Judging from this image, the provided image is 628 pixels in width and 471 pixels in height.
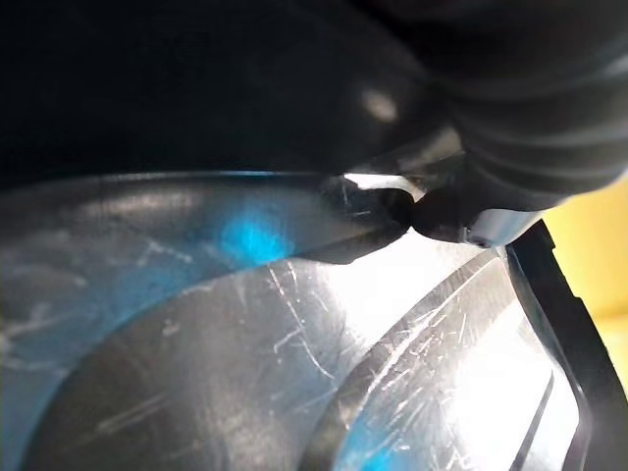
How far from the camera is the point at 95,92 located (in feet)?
0.164

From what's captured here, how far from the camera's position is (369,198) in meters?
0.101

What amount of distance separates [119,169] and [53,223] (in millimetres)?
17

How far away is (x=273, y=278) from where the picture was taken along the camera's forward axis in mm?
86

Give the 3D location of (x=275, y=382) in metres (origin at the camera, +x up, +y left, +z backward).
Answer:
(-0.037, 0.013, -0.079)

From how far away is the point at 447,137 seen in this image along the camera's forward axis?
82 mm

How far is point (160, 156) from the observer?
0.067 m

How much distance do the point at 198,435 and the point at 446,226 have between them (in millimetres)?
88

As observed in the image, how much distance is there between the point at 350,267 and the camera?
9.5 centimetres

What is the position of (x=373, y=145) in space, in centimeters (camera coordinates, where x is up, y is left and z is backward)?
(2.9, -1.5, -8.6)

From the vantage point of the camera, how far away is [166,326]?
0.068m

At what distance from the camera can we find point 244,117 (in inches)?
2.59

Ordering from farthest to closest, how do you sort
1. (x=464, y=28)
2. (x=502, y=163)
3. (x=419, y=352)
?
(x=419, y=352), (x=502, y=163), (x=464, y=28)

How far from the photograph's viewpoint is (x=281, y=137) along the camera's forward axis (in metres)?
0.076

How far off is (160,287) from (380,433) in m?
0.080

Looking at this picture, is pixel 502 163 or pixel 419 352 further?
pixel 419 352

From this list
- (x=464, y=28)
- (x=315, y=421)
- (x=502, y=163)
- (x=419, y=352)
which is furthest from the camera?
(x=419, y=352)

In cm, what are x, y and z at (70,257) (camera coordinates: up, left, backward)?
(-0.3, 5.3, -6.2)

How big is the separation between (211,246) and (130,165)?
0.084 feet

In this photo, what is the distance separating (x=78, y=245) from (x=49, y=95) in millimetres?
30

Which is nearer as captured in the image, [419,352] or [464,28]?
[464,28]
